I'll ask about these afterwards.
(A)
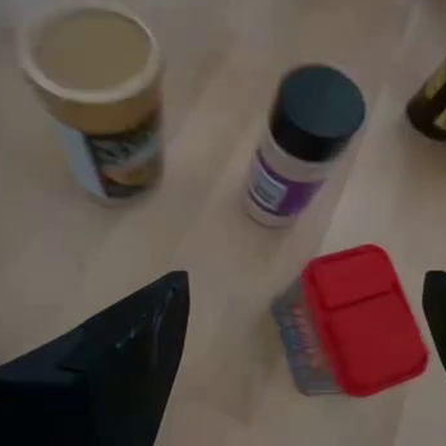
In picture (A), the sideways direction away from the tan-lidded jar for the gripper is right.
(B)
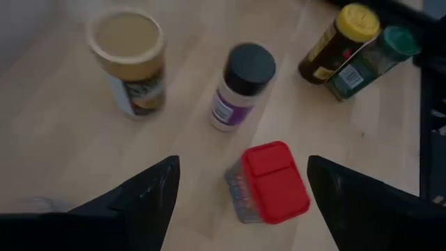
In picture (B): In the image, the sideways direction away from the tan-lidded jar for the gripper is right.
